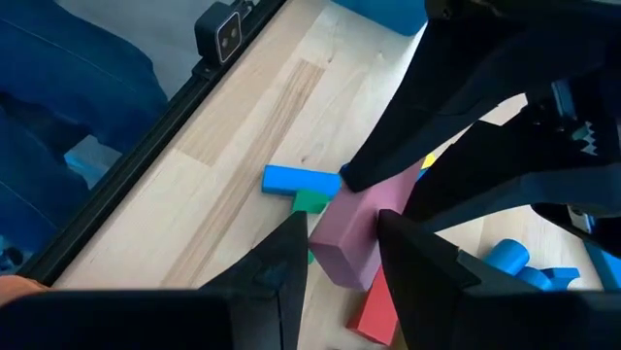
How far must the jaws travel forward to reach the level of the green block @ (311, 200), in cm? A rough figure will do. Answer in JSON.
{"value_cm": 17}
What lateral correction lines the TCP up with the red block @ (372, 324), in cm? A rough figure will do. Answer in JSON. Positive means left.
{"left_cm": -4}
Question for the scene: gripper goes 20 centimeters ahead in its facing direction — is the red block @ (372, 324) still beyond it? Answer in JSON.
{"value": false}
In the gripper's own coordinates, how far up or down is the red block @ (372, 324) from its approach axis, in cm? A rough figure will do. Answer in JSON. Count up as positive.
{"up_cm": -14}
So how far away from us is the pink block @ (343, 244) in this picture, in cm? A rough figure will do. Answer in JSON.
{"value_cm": 10}
